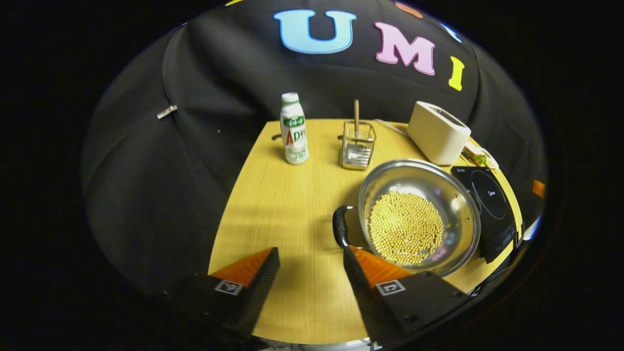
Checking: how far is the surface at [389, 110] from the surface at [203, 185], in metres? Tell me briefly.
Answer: The Euclidean distance from the surface at [389, 110] to the surface at [203, 185] measures 0.992 metres.
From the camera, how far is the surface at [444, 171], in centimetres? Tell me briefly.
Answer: The distance from the camera to the surface at [444, 171] is 25.6 centimetres.
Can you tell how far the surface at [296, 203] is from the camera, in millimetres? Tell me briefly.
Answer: In camera coordinates, the surface at [296, 203] has a depth of 319 millimetres.
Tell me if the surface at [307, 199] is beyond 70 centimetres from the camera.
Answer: no
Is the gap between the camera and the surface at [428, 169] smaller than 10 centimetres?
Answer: no
